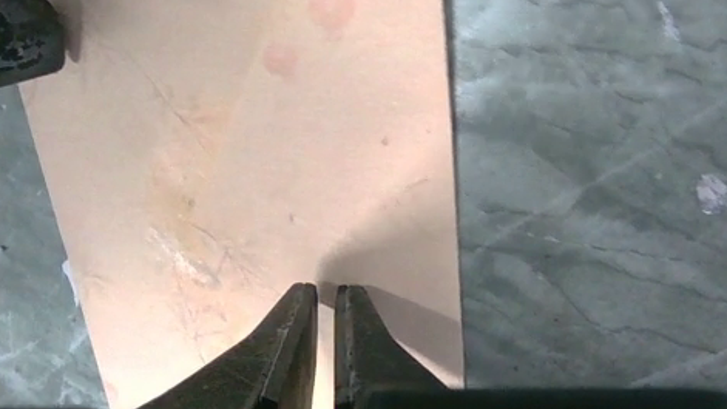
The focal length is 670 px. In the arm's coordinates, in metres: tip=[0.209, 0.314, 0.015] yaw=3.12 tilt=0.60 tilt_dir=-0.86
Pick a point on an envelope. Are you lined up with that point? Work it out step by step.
Envelope: at (238, 119)
Where the gripper would land, going straight down: (339, 287)
Gap right in the image ≈ -0.023 m
Gap up in the image ≈ 0.038 m
Image right, in the arm's axes = (cos(yaw), sin(yaw)) = (cos(3.12), sin(3.12)) = (-1.000, 0.022)
Image up, in the arm's axes = (-sin(yaw), cos(yaw)) = (-0.022, -1.000)
Move = gap right * image right + gap up * image up = -0.023 * (-1.000, 0.022) + 0.038 * (-0.022, -1.000) = (0.022, -0.039) m
New position = tip + move = (0.209, 0.314) + (0.022, -0.039) = (0.231, 0.275) m
Distance to move = sqrt(0.022^2 + (-0.039)^2) = 0.045 m
Lined up (within 0.02 m)? 0.045 >= 0.02, so no
